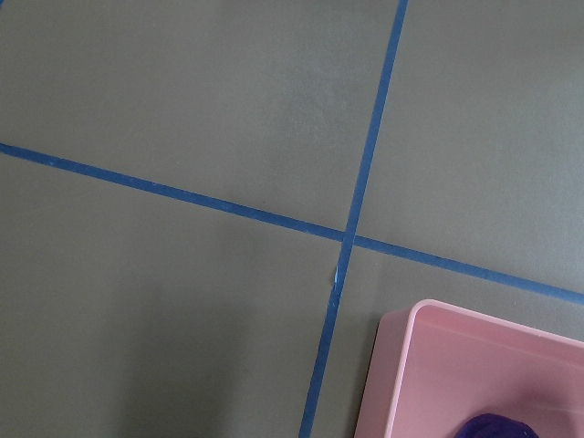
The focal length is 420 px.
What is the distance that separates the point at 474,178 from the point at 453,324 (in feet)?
0.50

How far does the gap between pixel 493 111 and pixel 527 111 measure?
39 mm

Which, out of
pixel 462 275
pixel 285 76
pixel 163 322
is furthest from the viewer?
pixel 285 76

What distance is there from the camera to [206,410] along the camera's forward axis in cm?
37.0

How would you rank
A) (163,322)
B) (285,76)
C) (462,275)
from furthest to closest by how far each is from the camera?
1. (285,76)
2. (462,275)
3. (163,322)

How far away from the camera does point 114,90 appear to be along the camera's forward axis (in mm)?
423

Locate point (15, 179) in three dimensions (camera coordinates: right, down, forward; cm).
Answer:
(-26.2, -3.6, 39.7)

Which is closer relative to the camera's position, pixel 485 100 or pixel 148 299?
pixel 148 299

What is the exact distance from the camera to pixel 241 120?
1.401 ft

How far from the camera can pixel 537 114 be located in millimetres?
454

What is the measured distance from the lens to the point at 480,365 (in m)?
0.39

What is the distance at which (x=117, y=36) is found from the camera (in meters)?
0.44

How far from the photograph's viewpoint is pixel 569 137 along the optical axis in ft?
1.48

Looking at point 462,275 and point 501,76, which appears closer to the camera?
point 462,275

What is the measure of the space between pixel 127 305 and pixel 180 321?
0.05m

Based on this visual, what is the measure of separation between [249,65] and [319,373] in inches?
12.36

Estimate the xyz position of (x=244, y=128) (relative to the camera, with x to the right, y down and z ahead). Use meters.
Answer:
(-0.049, -0.090, 0.426)

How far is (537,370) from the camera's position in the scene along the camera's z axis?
1.303ft

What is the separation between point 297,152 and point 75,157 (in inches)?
8.49

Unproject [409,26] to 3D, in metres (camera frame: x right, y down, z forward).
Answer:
(0.128, -0.210, 0.464)

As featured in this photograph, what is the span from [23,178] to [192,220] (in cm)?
16.5

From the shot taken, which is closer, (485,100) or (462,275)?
(462,275)

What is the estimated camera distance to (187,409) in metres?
0.37
